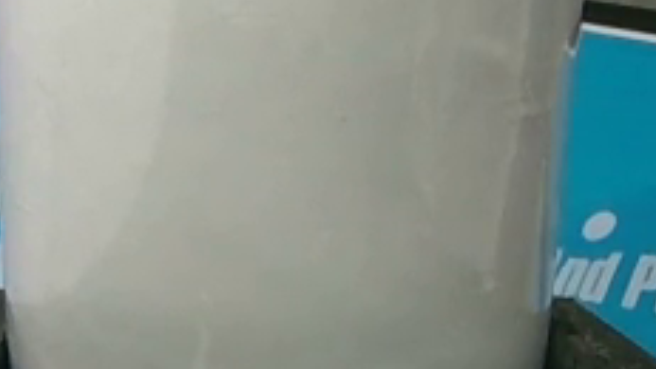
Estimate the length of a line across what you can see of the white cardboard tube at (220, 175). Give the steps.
Physical size ~ 5.4 cm
Edges: (4, 175), (552, 175)
Size in pixels = 552 - 4 = 548 px
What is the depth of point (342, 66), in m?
0.097
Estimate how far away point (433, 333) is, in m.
0.106
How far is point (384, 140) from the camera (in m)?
0.099
